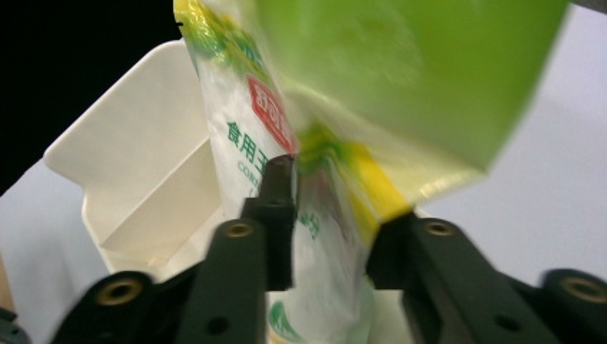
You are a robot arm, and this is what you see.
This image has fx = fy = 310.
If I'm looking through this camera, how far away is pixel (252, 238)?
6.8 centimetres
Who's closer to the camera, pixel (205, 212) or pixel (42, 237)?
pixel (205, 212)
From this vantage point, how far off is pixel (32, 327)?
26.6 centimetres
Depth estimate for pixel (600, 245), please.
17.3 centimetres
Could you estimate how far pixel (198, 99) is from the camera?
24.8 centimetres
Let me know the depth of pixel (534, 101).
21.7 centimetres
